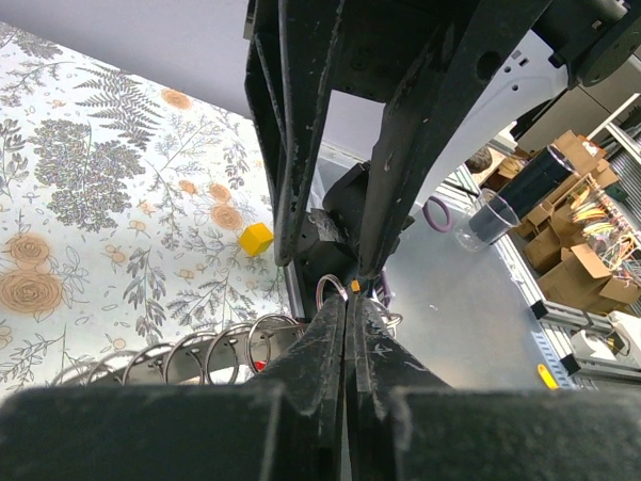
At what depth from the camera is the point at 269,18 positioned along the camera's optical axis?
154 millimetres

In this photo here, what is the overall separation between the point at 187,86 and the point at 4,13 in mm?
216

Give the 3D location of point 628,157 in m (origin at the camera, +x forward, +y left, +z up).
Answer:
(3.644, -2.596, 0.702)

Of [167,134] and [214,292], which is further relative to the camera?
[167,134]

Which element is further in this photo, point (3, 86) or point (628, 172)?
point (628, 172)

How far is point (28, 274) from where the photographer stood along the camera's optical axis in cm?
37.7

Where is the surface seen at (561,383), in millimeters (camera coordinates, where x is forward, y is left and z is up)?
(688, -382, -226)

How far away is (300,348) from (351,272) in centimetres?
41.8

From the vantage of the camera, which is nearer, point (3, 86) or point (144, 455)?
point (144, 455)

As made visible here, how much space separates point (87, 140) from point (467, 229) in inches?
24.17

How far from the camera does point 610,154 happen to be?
3.796 metres

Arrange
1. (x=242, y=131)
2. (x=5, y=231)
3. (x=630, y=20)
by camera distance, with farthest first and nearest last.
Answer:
(x=242, y=131)
(x=5, y=231)
(x=630, y=20)

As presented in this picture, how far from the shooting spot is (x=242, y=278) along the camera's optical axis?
0.493 meters

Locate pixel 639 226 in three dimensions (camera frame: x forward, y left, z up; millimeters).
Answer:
(3430, -2541, 112)

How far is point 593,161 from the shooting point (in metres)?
3.356

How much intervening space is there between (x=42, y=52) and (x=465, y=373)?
2.119ft

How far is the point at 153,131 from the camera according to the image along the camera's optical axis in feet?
1.886

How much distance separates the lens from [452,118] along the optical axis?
0.454 ft

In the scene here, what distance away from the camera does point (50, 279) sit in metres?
0.384

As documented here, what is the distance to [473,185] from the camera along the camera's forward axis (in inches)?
41.81

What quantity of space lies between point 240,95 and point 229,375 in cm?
46.4

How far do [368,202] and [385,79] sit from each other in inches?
1.83

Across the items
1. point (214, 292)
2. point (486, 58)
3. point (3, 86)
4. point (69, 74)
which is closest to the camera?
point (486, 58)
